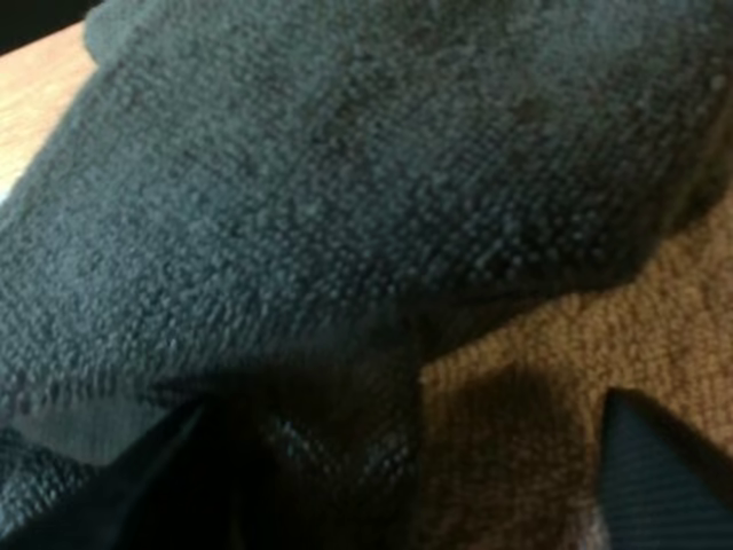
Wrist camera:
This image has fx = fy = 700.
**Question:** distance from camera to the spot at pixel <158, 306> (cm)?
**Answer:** 9.3 centimeters

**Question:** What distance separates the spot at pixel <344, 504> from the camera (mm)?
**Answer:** 94 millimeters

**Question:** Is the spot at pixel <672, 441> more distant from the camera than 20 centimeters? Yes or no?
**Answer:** no

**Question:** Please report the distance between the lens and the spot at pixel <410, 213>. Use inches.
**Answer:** 3.5 inches

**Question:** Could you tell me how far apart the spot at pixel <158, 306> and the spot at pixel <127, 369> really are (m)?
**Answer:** 0.009 meters

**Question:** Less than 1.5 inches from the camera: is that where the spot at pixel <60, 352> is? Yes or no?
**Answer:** no

